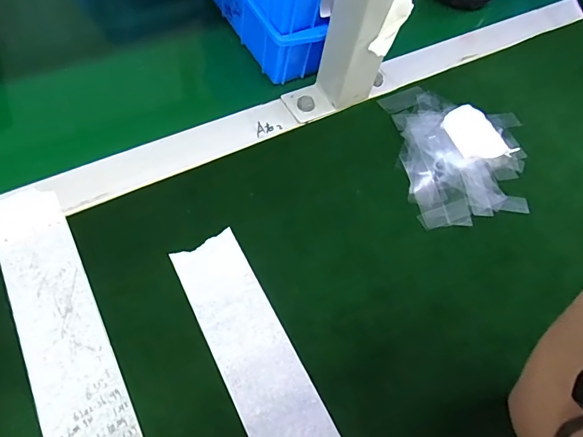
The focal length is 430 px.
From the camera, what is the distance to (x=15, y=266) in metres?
0.312

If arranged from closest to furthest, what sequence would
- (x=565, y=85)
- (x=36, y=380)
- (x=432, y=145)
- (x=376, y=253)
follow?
(x=36, y=380), (x=376, y=253), (x=432, y=145), (x=565, y=85)

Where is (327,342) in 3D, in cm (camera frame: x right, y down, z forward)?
(2.5, 8.7, 31.4)

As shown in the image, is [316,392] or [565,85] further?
[565,85]

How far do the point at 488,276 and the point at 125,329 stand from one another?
10.64 inches

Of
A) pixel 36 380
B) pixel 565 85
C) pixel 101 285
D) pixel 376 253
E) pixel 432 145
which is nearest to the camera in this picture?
pixel 36 380

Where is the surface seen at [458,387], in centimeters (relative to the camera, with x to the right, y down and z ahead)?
(11.2, 11.4, 30.7)

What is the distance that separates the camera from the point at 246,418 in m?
0.282

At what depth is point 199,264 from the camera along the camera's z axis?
32.9 cm

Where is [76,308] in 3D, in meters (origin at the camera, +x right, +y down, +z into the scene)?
(-0.153, 0.063, 0.303)

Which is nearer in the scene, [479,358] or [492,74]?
[479,358]

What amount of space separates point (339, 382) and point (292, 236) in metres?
0.113

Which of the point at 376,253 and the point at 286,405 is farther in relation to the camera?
the point at 376,253

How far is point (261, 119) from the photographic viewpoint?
40.8cm

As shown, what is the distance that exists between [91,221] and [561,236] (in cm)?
38.4

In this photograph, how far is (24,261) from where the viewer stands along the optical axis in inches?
12.37

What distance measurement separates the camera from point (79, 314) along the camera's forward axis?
0.302m

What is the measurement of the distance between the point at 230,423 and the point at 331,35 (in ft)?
1.049

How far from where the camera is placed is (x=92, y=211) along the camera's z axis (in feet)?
1.116

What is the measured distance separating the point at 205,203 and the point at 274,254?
71 millimetres

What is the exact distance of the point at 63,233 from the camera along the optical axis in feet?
1.079

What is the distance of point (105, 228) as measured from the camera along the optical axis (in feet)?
1.095

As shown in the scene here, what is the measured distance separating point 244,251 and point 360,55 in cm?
19.4
